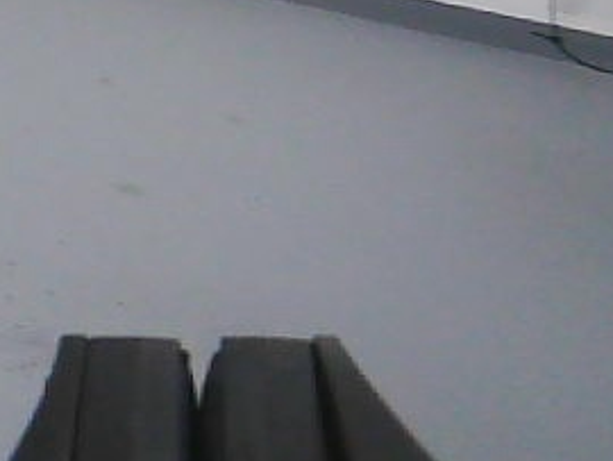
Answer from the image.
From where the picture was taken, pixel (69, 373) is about 0.13 m away.
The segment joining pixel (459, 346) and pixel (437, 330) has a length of 0.05 m.
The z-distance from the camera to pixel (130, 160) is 2.24 m.
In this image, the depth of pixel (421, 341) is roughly 1.81 m.
